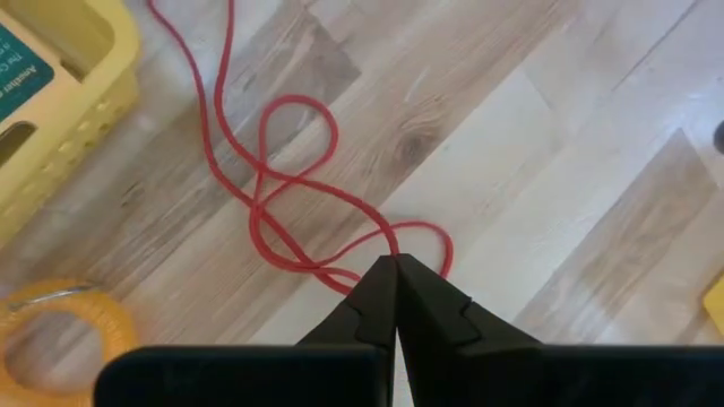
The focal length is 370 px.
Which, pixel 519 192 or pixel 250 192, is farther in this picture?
pixel 519 192

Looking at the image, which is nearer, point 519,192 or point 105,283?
point 105,283

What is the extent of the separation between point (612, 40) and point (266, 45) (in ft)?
0.540

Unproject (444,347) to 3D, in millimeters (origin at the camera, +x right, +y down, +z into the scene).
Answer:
(14, 24, 62)

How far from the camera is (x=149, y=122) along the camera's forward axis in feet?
0.417

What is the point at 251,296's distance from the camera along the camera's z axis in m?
0.140

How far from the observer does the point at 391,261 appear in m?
0.099

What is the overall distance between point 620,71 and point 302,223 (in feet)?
0.564

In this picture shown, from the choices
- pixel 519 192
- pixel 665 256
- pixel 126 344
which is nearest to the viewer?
pixel 126 344

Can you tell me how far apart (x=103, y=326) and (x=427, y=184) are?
13.0 cm

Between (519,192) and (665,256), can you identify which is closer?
(519,192)

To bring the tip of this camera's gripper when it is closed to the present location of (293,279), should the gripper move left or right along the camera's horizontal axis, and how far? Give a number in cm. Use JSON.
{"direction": "left", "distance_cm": 3.8}

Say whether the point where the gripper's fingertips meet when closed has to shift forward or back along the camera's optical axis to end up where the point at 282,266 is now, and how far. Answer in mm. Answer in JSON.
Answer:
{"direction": "forward", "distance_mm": 33}

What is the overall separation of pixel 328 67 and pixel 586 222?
14.4 cm

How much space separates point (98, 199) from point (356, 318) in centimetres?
10.9

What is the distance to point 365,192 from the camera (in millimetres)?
150

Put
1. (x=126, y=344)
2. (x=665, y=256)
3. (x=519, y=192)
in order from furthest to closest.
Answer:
(x=665, y=256), (x=519, y=192), (x=126, y=344)

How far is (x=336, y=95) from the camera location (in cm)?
14.4

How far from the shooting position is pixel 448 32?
0.154 m

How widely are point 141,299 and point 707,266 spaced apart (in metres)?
0.284

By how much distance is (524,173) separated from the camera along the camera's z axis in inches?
6.65

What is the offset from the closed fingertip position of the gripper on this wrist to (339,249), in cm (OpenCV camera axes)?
(-2.0, -0.2, 3.9)

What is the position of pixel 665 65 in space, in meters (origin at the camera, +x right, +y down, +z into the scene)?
(0.155, -0.073, 0.186)

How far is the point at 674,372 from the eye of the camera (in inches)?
1.38

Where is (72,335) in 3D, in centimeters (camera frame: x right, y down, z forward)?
(-10.1, 4.4, 12.5)

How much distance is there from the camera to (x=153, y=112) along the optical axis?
0.417 ft

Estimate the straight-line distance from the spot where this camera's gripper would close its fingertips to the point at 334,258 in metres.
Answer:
0.044
